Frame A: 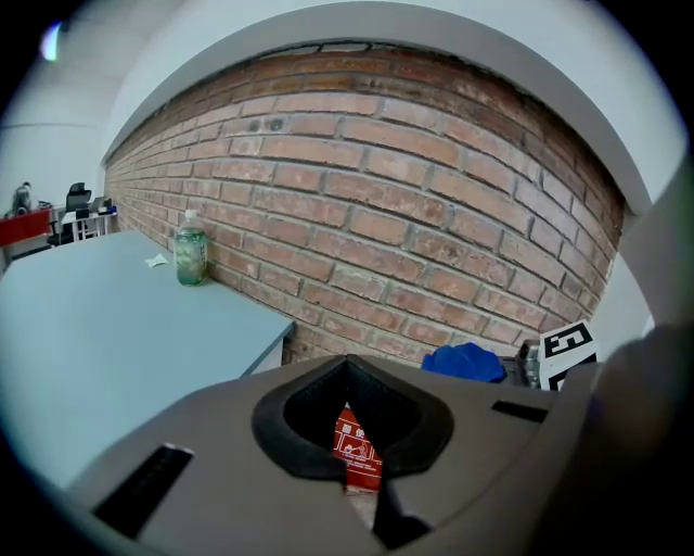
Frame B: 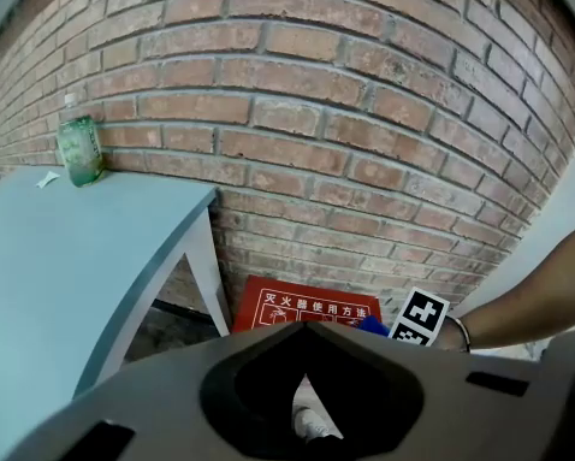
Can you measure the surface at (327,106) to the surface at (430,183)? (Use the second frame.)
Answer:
My estimate is 0.252m.
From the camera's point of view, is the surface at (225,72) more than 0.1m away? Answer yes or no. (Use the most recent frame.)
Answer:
Yes
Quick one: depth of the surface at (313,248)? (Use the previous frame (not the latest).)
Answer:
Estimated at 0.339m.
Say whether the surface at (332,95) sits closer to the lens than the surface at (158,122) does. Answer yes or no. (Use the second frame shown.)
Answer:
Yes
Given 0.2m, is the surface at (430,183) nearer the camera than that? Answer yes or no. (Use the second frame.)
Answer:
No
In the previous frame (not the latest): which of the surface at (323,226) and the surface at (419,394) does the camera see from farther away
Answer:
Looks like the surface at (323,226).
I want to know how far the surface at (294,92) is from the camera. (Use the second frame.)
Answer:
Somewhere near 0.247m.
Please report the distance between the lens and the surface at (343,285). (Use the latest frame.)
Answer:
Estimated at 0.528m.
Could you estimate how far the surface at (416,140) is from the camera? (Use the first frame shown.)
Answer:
It's roughly 0.240m from the lens.
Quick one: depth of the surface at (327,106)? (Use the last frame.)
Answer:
0.254m.
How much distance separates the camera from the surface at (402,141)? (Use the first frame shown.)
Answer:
0.246m.
